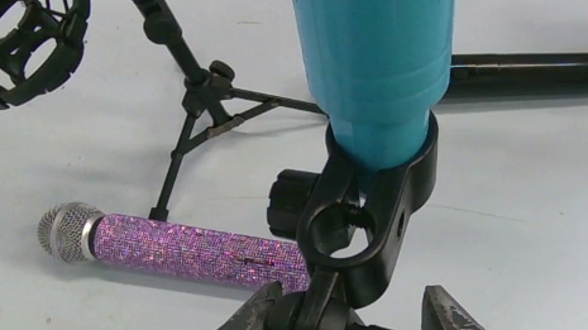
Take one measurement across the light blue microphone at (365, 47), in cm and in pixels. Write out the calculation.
Actual span: about 3.1 cm
Edges: (301, 47), (450, 47)
Span in the image = 450 - 301 = 149 px
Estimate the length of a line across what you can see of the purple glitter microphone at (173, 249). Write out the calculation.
Actual span: about 3.9 cm
Edges: (170, 274), (177, 224)
Span in the image = sqrt((177 - 170)^2 + (274 - 224)^2) = 50 px
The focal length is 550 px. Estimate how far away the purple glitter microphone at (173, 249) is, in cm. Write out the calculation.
Distance from the camera = focal length * actual span / span in the image = 550 * 3.9 / 50 = 42.9 cm
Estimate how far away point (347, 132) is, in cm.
12.3
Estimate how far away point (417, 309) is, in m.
0.400
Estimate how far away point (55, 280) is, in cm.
45.7
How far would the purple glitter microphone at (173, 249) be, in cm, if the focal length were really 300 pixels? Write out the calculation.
Distance from the camera = focal length * actual span / span in the image = 300 * 3.9 / 50 = 23.4 cm
